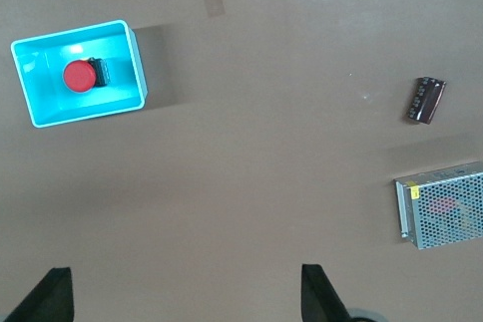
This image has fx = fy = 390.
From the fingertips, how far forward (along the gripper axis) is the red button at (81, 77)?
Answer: 30.7 centimeters
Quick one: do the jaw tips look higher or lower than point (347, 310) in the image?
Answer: Higher
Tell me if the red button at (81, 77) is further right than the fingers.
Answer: Nope
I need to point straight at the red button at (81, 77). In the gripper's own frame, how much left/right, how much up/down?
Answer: Left by 14.9 centimeters and up by 9.8 centimeters
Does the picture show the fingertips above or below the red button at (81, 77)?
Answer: Below
